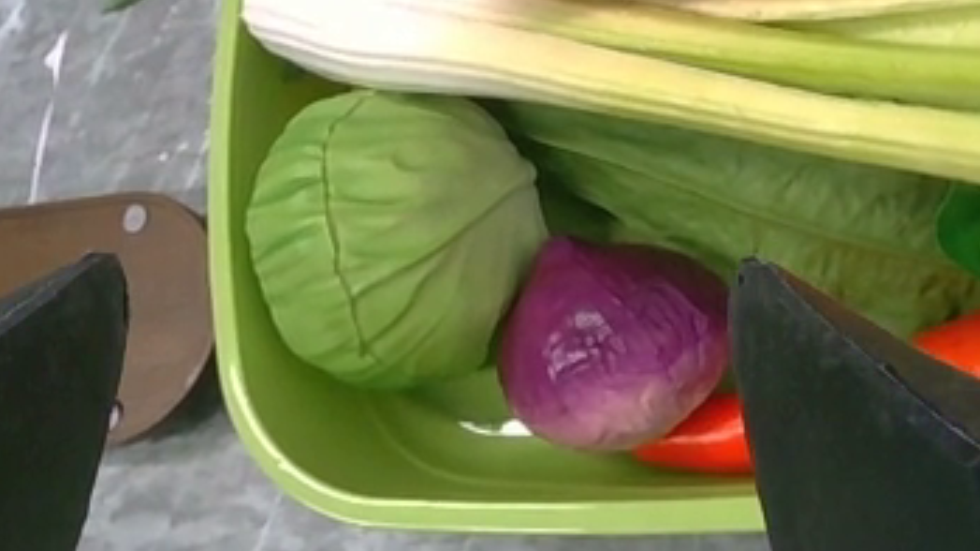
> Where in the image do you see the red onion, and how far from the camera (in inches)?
(613, 333), 12 inches
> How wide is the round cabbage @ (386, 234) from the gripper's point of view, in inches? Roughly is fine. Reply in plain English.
Around 4 inches across.
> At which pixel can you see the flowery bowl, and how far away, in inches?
No flowery bowl in view, so I can't say.
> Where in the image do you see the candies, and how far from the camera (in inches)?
I can't find the candies in this picture.
